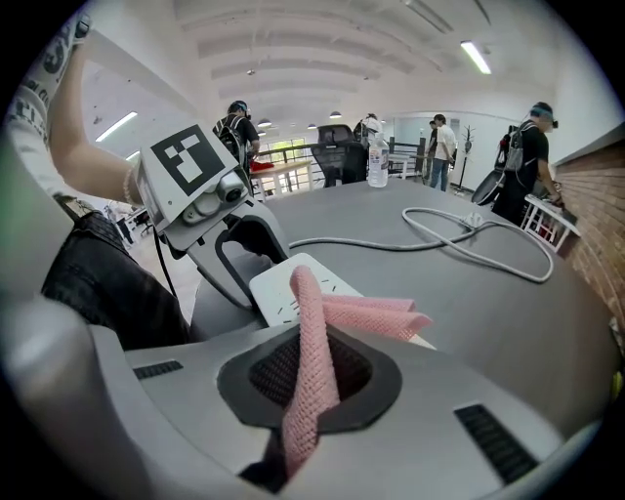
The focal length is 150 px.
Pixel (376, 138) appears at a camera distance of 44 centimetres.
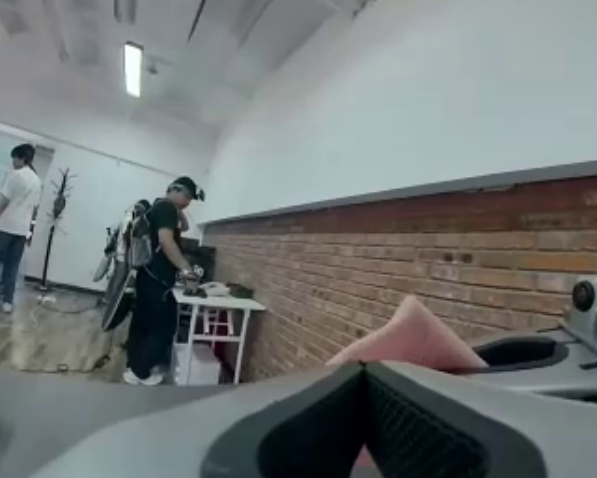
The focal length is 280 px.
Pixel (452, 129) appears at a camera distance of 81 centimetres.
